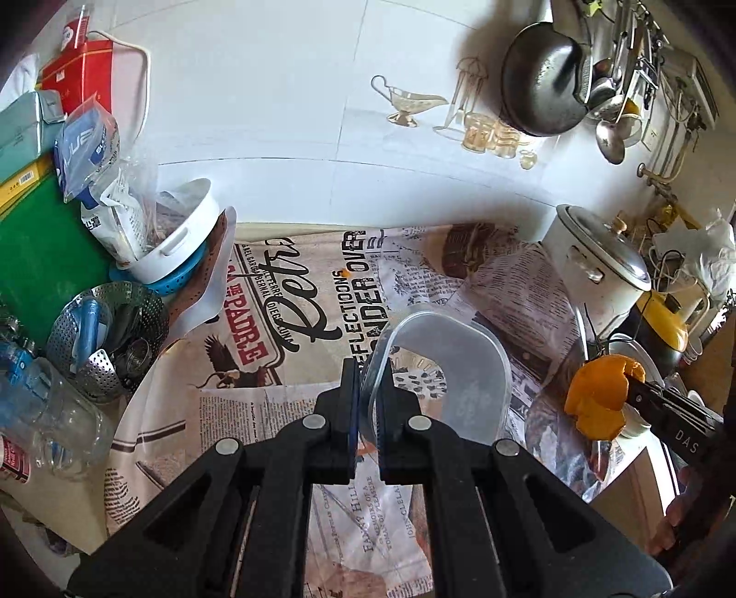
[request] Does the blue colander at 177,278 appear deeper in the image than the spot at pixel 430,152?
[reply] No.
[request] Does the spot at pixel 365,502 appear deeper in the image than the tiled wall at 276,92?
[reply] No.
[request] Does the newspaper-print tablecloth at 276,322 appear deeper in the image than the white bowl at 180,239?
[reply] Yes.
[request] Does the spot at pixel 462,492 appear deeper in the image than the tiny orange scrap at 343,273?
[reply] No.
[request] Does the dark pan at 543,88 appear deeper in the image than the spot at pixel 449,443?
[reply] Yes.
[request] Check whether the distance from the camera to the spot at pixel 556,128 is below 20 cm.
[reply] No.
